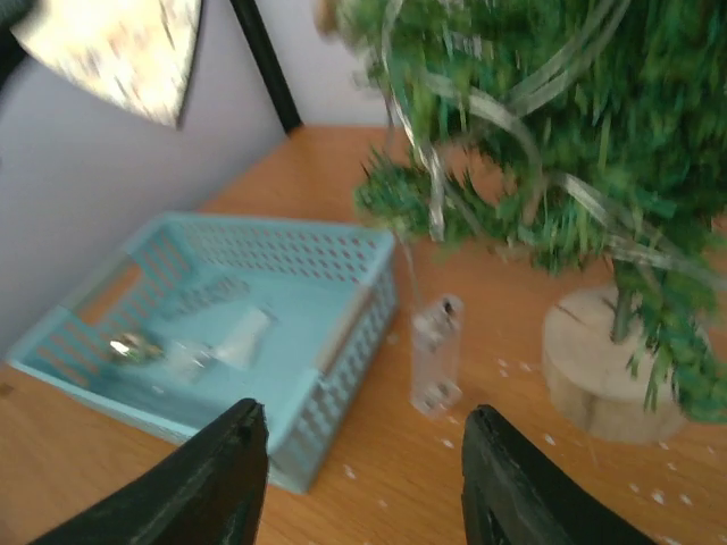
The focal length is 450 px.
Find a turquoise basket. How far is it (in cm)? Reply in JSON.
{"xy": [322, 277], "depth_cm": 45.4}
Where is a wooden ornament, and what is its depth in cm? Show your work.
Position in the image: (596, 394)
Opposite edges: (562, 300), (638, 443)
Apparent size = sqrt((638 - 562)^2 + (443 - 300)^2) = 162 px
Real size ≈ 10.1 cm
Depth = focal length * real size / apparent size = 450 * 10.1 / 162 = 28.1 cm
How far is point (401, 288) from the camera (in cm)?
44.1
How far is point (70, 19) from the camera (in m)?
0.142
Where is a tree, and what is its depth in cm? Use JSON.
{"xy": [625, 184], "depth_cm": 12.1}
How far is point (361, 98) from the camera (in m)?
0.741
